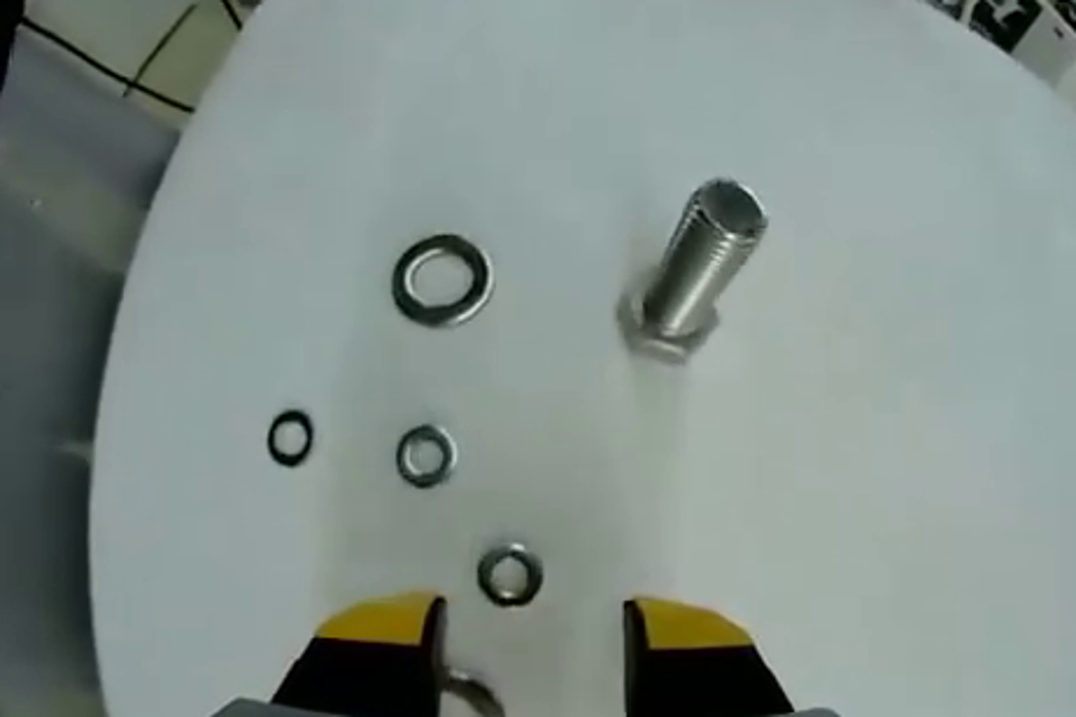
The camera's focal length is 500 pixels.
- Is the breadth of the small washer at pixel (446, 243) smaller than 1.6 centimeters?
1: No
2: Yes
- 1: No
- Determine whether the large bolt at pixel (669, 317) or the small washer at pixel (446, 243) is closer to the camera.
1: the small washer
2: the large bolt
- 2: the large bolt
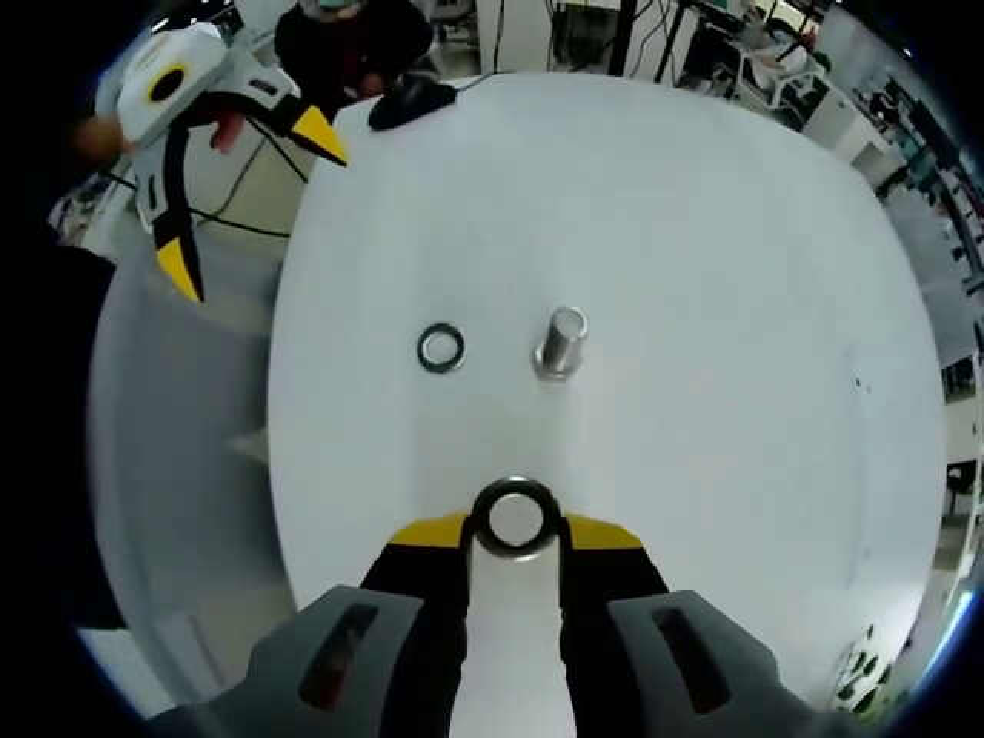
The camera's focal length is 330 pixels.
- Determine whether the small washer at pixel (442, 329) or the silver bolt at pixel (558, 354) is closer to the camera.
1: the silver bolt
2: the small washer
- 1: the silver bolt
